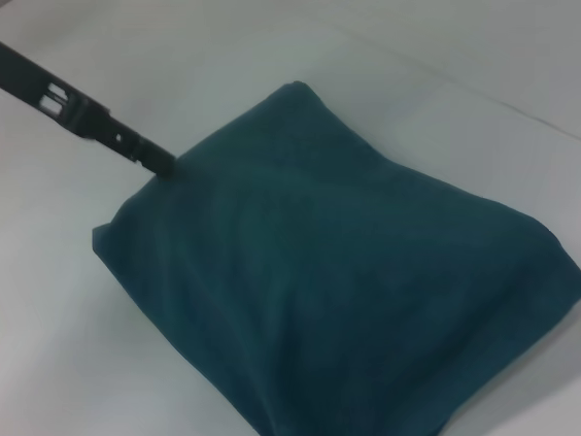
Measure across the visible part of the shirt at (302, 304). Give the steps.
Physical span: about 21.8 cm
Endpoints: (214, 385), (439, 181)
Apparent span = sqrt((439 - 214)^2 + (385 - 181)^2) = 304 px
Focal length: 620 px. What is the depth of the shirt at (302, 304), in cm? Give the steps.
Depth = focal length * physical span / apparent span = 620 * 21.8 / 304 = 44.5 cm
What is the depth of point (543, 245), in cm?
39.0
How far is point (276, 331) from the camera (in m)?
0.403
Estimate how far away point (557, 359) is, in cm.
37.1
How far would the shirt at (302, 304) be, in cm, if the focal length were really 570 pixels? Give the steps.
Depth = focal length * physical span / apparent span = 570 * 21.8 / 304 = 40.9 cm
